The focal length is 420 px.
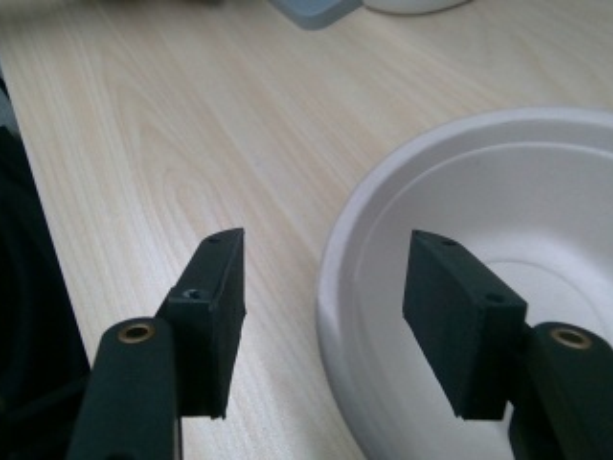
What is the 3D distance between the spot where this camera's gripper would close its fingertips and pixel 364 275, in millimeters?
30

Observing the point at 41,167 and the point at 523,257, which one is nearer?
the point at 523,257

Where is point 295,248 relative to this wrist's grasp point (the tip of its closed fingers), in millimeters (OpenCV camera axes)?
(-8, 1, 70)

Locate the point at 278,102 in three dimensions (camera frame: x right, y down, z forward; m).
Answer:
(-0.015, -0.069, 0.224)

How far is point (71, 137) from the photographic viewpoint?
0.237m

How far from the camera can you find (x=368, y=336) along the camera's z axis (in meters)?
0.134

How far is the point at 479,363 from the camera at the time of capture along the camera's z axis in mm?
73

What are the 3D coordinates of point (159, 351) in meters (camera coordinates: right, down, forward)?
(-0.022, 0.019, 0.062)

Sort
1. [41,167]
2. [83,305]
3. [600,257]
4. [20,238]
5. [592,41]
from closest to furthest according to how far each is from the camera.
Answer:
[600,257]
[83,305]
[592,41]
[41,167]
[20,238]

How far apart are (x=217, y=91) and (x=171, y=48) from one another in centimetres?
5.5

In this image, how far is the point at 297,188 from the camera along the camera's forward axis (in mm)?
197

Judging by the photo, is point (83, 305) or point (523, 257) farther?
point (83, 305)

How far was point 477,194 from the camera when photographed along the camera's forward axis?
15.8 centimetres

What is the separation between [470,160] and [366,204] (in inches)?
1.66

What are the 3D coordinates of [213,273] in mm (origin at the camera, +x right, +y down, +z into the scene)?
(-18, 8, 81)

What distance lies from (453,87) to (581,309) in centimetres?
11.7

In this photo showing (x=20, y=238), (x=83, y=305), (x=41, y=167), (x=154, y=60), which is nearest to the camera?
(x=83, y=305)

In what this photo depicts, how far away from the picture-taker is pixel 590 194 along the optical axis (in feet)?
0.489

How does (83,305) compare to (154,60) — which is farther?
(154,60)

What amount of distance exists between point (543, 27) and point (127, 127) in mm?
228

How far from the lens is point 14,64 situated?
0.279 meters

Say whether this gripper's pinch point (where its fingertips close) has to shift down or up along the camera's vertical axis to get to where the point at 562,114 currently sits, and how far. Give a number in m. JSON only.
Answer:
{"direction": "up", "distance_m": 0.045}

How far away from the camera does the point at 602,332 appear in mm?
149

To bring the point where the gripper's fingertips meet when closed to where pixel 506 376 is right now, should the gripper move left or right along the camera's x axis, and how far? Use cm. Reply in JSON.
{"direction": "right", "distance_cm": 3.2}

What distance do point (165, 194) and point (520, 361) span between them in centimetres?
17.8

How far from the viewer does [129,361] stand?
2.35 inches

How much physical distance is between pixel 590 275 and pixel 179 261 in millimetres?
166
